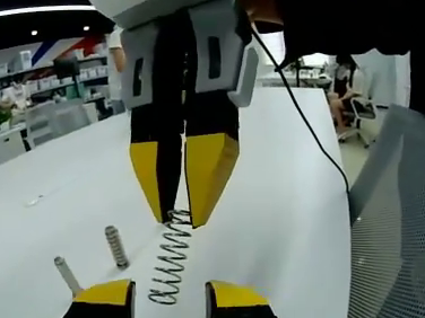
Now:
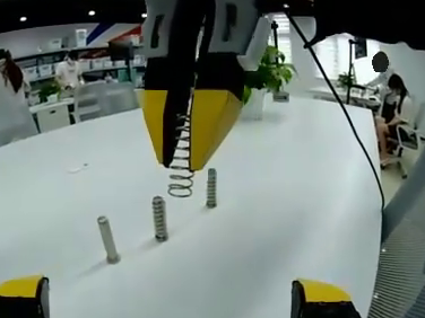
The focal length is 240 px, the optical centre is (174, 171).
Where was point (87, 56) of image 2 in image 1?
[34, 78]
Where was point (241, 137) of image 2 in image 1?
hidden
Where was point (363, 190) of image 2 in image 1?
[325, 175]
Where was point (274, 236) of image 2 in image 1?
[238, 241]
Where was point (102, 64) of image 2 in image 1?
[49, 84]
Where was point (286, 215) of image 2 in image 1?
[248, 217]
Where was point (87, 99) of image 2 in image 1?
[38, 122]
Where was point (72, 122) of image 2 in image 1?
[28, 148]
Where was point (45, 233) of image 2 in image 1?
[14, 275]
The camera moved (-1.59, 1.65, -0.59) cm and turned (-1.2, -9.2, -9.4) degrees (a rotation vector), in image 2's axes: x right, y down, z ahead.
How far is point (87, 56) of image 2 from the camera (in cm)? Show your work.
Same point in image 1: (34, 78)
Lens distortion: too large to triangulate
Depth ≈ 470.1 cm
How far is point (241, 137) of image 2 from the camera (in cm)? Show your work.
Same point in image 1: hidden, so can't triangulate
Depth ≈ 68.8 cm
